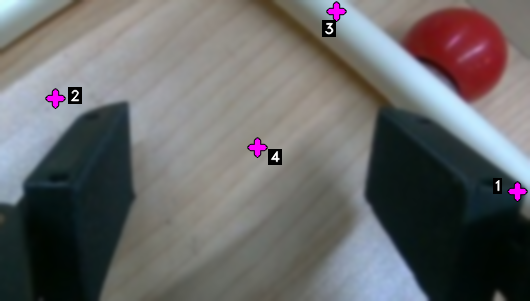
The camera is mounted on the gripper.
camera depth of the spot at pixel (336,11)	109 millimetres
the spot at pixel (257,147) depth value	114 millimetres
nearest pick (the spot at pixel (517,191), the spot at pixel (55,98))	The spot at pixel (517,191)
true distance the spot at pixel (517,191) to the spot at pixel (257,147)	61 millimetres
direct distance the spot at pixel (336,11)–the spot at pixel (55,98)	73 millimetres
